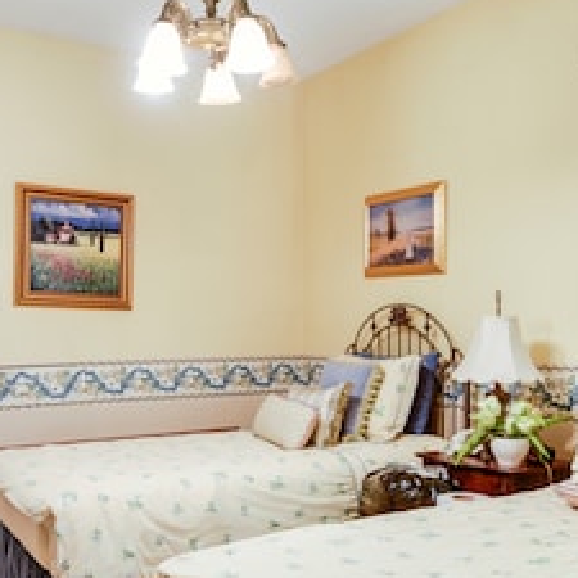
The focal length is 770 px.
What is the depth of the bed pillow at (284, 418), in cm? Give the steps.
Edges: (255, 412), (315, 432)
Real size ≈ 30.8 cm
Apparent size = sqrt((315 - 255)^2 + (432 - 412)^2) = 63 px
Distance from the camera = focal length * real size / apparent size = 770 * 30.8 / 63 = 376.4 cm
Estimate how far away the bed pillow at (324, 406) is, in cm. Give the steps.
Edges: (285, 395), (350, 395)
Real size ≈ 31.2 cm
Apparent size = 350 - 285 = 65 px
Distance from the camera = focal length * real size / apparent size = 770 * 31.2 / 65 = 369.6 cm
